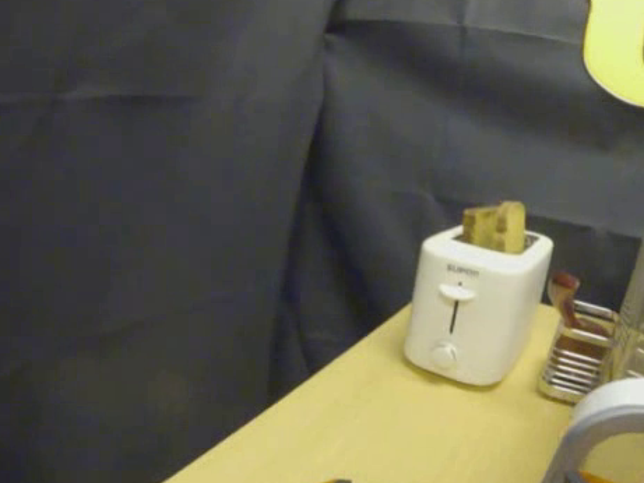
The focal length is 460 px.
Seen from the camera, the white toaster seen at (479,302) lies at a depth of 18.2 inches.
The distance from the camera to the point at (478,92) is 31.3 inches.
Of the point at (235,147) and the point at (161,179), the one with the larger depth is the point at (235,147).
Going straight from the point at (256,250) to the white toaster seen at (479,302) covers 20.7 inches.
The point at (315,300) lies at roughly 40.8 inches from the camera.
A string stretched from the point at (161,179) to the point at (407,316) would measure 18.2 inches.
The camera sees the point at (407,316) at a depth of 26.7 inches.
The point at (485,113) is at a depth of 31.3 inches.
